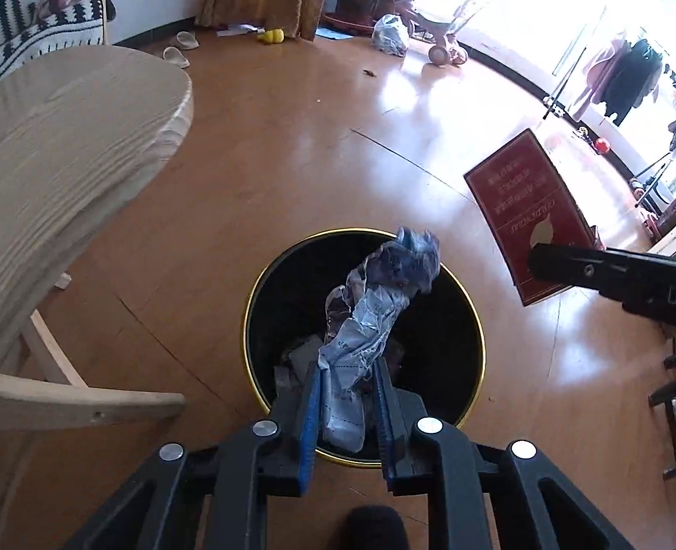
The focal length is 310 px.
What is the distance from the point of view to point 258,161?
73.7cm

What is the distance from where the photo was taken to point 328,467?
42.1cm

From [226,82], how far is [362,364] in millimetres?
1227

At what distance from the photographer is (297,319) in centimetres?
42.0

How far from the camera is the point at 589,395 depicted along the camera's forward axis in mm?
581

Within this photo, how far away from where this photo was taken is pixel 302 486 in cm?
6.2

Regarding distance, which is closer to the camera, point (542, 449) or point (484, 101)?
point (542, 449)

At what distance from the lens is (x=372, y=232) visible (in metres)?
0.335

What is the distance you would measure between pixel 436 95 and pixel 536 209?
1453mm

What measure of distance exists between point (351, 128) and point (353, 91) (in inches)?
12.26

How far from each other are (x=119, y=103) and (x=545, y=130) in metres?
2.270

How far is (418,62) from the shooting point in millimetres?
1544

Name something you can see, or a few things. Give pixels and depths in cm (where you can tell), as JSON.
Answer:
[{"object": "crumpled blue-and-white wrapper", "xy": [374, 314], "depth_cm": 14.3}, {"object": "round light-wood table", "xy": [44, 169]}, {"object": "red carton", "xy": [524, 214], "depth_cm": 14.2}]

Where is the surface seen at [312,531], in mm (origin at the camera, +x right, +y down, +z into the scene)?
(-43, 397, 355)

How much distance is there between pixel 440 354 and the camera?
1.216ft

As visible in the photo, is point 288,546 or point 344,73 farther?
point 344,73

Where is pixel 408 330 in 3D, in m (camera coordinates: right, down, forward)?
(0.100, 0.078, 0.423)

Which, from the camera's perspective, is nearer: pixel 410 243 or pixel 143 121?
pixel 143 121
